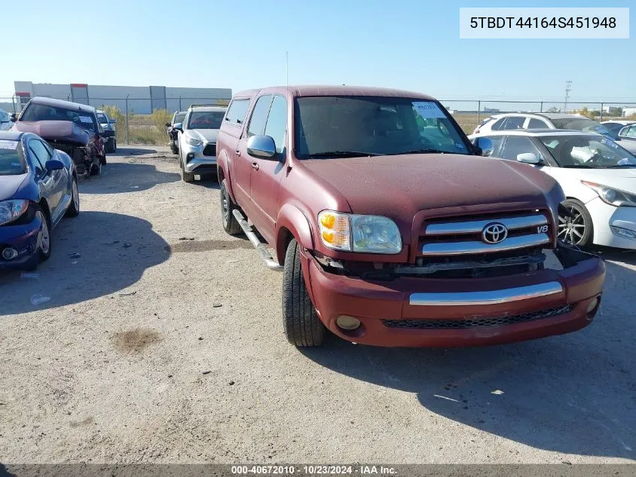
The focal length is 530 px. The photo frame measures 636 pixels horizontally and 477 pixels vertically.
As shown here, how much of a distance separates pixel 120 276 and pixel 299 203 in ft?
9.53

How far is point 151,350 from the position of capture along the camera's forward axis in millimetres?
4058

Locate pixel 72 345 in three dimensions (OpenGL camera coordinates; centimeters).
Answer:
(-192, -84, -410)

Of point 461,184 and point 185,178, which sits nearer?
point 461,184

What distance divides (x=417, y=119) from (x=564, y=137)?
11.9ft

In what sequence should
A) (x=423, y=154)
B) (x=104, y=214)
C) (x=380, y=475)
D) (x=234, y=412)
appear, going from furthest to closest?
(x=104, y=214)
(x=423, y=154)
(x=234, y=412)
(x=380, y=475)

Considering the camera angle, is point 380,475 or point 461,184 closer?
point 380,475

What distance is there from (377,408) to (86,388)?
6.34 feet

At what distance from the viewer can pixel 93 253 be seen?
6.61 metres

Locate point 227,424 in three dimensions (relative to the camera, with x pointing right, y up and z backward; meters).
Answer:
(-0.54, -1.11, -3.12)

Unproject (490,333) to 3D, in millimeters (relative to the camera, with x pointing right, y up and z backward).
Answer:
(1053, -580, -3212)

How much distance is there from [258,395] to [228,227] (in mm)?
4335

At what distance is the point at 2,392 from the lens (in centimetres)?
343

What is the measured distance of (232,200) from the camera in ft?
22.6

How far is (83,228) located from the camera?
7916mm

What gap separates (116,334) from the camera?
4315 mm

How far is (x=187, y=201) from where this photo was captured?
10.00 m

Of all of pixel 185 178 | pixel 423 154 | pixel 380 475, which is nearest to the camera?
pixel 380 475

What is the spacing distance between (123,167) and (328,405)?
13982 millimetres

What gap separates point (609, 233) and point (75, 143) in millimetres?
10690

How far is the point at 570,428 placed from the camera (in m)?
3.09

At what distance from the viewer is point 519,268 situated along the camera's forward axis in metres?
3.50

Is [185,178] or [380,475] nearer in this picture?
[380,475]
